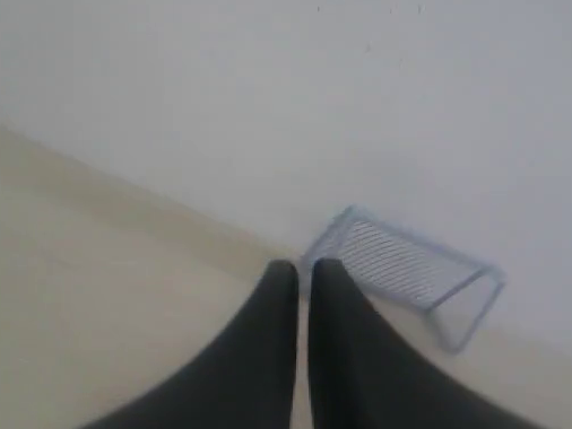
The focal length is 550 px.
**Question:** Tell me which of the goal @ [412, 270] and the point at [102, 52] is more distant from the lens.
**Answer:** the goal @ [412, 270]

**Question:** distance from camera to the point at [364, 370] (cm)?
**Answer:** about 7.4 cm

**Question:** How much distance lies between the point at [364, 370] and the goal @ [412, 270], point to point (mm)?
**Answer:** about 689 mm

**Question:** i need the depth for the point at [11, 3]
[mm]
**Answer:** about 590 mm

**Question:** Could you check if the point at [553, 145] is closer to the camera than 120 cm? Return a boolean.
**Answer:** true

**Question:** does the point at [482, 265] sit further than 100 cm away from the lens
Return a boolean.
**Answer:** false

